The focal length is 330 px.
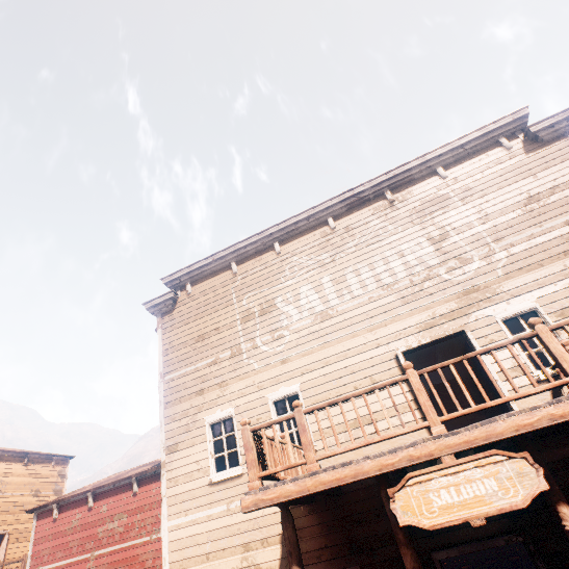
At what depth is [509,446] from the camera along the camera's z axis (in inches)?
265

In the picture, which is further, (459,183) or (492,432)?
(459,183)

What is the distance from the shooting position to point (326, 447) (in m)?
5.02

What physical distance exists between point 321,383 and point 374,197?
20.8 ft

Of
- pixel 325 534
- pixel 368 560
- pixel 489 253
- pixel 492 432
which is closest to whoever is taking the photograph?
pixel 492 432

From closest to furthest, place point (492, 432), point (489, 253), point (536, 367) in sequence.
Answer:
point (492, 432), point (489, 253), point (536, 367)

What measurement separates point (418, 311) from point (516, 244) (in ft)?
9.79

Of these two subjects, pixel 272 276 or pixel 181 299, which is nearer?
pixel 272 276

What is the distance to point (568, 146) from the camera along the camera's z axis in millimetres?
9692

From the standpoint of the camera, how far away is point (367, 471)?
179 inches

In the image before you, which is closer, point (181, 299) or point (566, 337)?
point (566, 337)

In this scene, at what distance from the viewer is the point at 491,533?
6156 millimetres

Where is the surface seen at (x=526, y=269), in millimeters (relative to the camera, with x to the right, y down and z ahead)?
(5938, -333, 8389)

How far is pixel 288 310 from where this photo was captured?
10222 mm

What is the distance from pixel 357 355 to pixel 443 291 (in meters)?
2.79

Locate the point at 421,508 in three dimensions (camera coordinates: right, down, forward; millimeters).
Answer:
(1733, 2846, 4143)

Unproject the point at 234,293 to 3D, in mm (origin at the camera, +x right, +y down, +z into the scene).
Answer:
(-1736, 348, 11341)

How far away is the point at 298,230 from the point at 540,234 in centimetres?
671

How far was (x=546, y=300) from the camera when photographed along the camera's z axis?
7.88 metres

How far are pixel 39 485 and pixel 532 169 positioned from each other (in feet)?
91.3

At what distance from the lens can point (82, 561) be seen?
1141cm

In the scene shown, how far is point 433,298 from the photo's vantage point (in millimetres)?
8835

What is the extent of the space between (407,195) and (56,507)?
17.7 meters
